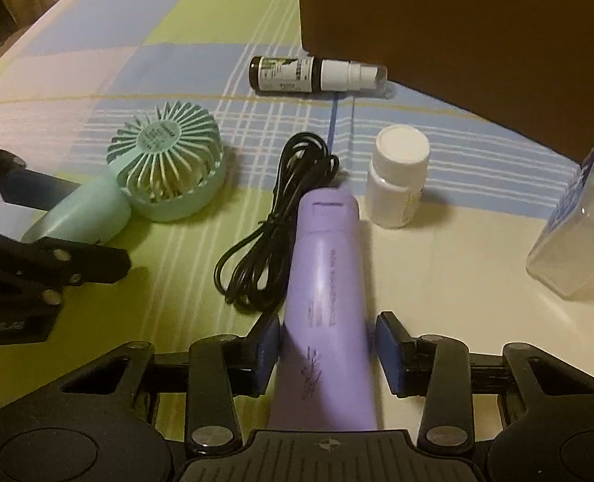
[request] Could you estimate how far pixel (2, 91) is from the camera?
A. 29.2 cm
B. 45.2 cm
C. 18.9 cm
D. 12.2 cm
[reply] A
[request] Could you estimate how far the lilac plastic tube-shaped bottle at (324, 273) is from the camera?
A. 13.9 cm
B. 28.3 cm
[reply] A
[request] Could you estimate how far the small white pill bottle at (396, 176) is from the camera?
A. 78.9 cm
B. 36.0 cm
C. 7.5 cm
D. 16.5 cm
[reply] D
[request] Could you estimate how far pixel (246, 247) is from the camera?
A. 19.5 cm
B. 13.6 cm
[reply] A
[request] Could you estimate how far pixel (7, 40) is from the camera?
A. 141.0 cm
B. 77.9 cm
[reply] A
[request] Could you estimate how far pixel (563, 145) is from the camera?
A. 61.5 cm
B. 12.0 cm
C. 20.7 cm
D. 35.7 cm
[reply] C
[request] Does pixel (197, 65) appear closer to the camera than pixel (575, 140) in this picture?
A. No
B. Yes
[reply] A
